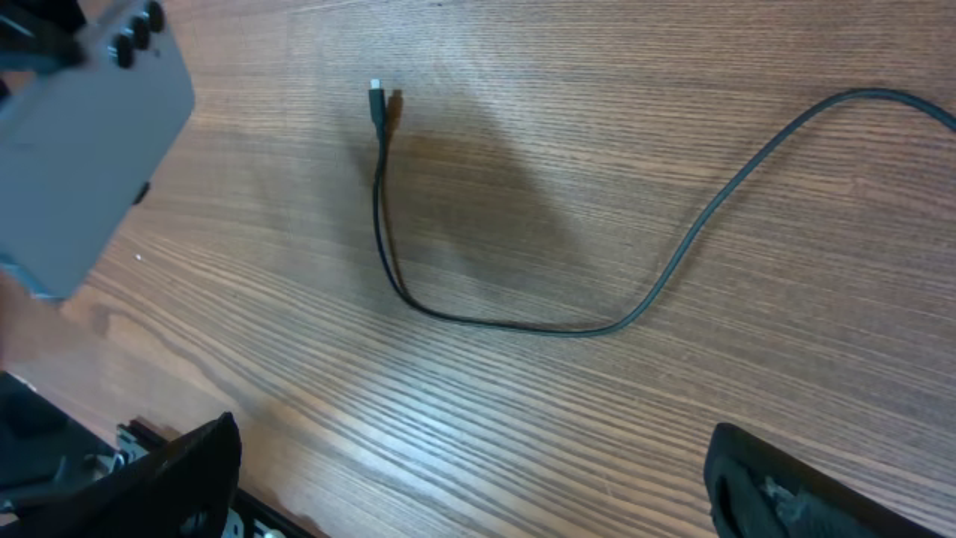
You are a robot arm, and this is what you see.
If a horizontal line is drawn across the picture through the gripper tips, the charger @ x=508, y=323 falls above it.
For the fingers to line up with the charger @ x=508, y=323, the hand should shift 2.2 centimeters right.
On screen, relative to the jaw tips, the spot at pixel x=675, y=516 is lower.
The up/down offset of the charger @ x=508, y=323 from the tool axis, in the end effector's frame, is 9.6 centimeters down.
